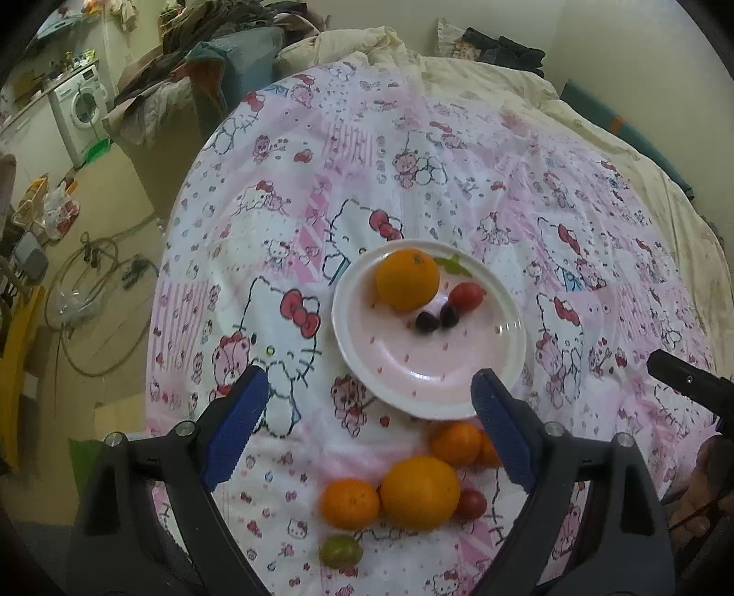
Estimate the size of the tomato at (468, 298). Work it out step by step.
Actual span ≈ 3.3 cm
Edge pixels: (455, 286), (477, 307)
Span in the image = √((477 − 455)² + (307 − 286)²) = 30 px
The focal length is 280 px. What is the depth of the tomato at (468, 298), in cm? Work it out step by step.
Distance from the camera = focal length × actual span ÷ span in the image = 280 × 3.3 ÷ 30 = 30.8 cm
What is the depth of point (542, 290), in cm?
30.8
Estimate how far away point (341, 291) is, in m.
0.266
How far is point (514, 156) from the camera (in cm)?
47.4
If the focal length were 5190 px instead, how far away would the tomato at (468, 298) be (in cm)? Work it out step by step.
Distance from the camera = focal length × actual span ÷ span in the image = 5190 × 3.3 ÷ 30 = 570.9 cm
